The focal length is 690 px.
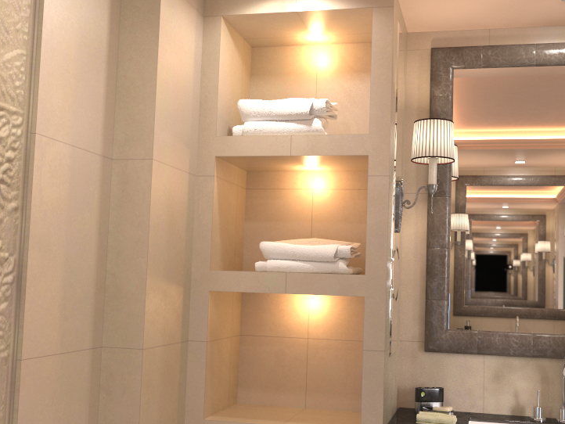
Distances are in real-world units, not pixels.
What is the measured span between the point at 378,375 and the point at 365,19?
1.38 m

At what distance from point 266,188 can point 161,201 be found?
27.5 inches

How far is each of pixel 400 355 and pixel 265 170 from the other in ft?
3.24

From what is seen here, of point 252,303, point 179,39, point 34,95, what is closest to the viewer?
point 34,95

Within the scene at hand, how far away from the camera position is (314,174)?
301 centimetres

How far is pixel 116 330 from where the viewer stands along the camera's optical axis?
2.37m

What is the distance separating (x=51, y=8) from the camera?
210 cm

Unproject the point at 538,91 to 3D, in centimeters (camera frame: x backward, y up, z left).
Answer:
(-288, 51, -108)

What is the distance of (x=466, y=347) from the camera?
2.83 meters

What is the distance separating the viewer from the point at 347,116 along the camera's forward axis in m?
2.99

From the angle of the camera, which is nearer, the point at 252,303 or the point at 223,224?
the point at 223,224

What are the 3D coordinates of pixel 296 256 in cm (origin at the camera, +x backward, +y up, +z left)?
(-265, -17, -5)

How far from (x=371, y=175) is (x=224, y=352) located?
952 mm

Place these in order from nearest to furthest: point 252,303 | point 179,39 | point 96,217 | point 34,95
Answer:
point 34,95 < point 96,217 < point 179,39 < point 252,303

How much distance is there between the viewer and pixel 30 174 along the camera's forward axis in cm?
202

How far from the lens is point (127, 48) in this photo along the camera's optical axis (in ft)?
8.08

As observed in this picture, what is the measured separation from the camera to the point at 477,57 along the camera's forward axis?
295 centimetres

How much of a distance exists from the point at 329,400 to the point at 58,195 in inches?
56.0

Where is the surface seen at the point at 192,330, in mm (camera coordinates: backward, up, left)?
(-2687, -457, 347)

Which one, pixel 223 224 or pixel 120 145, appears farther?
pixel 223 224

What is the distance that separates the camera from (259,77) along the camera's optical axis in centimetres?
312

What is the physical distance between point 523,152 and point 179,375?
1665 mm

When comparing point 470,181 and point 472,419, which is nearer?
point 472,419
